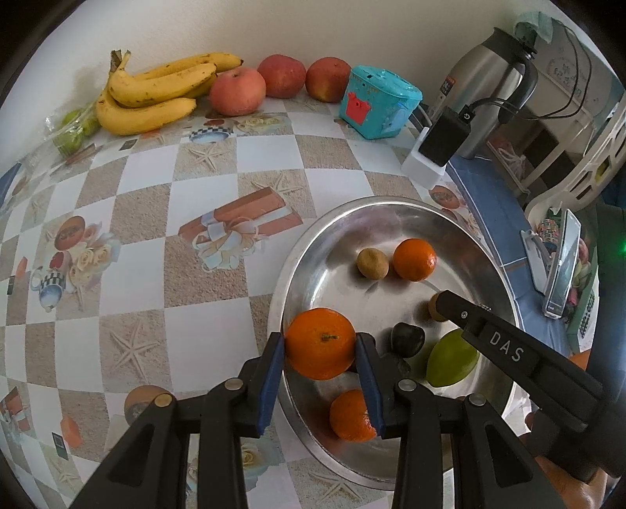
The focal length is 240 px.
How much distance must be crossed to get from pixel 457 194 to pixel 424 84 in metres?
0.310

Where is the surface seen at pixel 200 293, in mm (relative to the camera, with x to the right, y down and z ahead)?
(-86, 13, 163)

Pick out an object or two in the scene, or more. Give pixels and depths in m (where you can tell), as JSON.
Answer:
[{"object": "dark fruit", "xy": [408, 339], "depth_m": 0.161}, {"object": "steel bowl", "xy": [290, 282], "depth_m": 0.147}, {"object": "green mango", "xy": [452, 361], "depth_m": 0.152}, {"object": "white block", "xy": [422, 168], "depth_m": 0.248}, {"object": "teal toy box", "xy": [377, 103], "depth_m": 0.226}, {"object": "steel kettle", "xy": [489, 85]}]

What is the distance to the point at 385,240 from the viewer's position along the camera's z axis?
209mm

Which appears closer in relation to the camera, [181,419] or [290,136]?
[181,419]

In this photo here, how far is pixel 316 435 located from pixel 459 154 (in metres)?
0.460

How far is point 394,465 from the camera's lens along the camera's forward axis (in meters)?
0.125

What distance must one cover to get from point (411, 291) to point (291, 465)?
0.172 m

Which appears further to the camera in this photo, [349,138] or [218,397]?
[349,138]

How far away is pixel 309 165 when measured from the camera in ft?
0.759

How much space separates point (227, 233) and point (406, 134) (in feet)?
1.030

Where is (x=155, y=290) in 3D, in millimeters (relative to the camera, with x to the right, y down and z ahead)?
(-124, 11, 155)

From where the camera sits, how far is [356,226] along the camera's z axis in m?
0.189

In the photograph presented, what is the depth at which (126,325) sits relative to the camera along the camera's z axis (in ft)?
0.457

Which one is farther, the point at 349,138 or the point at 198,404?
the point at 349,138

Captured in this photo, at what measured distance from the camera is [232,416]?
0.205 ft

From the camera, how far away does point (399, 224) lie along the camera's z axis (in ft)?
0.675

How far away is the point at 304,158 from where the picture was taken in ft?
0.767
